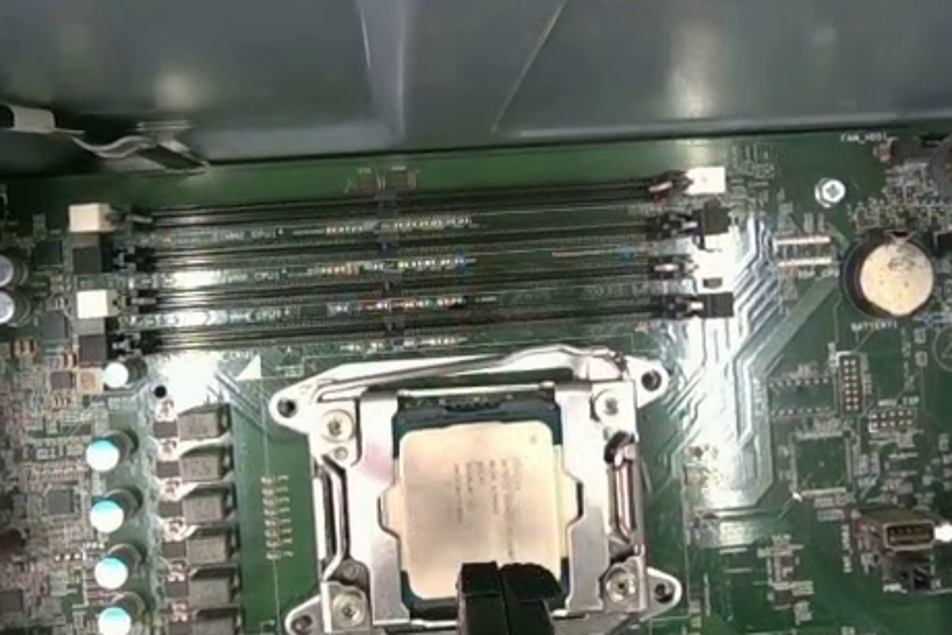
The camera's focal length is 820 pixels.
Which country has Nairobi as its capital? Nairobi is the capital of Kenya.
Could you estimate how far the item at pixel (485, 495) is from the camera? 20.4 cm.
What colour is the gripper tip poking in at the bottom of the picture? The gripper tip is black.
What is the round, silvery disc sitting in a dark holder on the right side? It is a coin cell battery.
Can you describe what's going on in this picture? This is a close view of the inside of a computer, showing its main circuit board. A processor sits in a metal socket frame, with four memory slots above it that look empty and a coin battery off to the right. Part of a black gripper reaches in at the bottom edge, in front of the processor.
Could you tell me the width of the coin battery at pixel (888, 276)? 2.4 cm.
